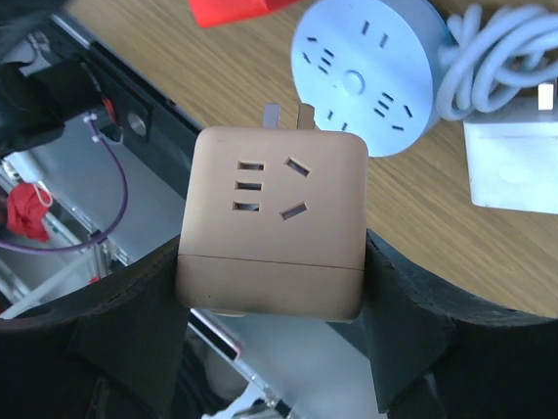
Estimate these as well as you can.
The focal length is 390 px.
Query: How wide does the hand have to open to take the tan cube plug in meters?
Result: 0.056 m
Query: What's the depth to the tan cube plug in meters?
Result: 0.117 m
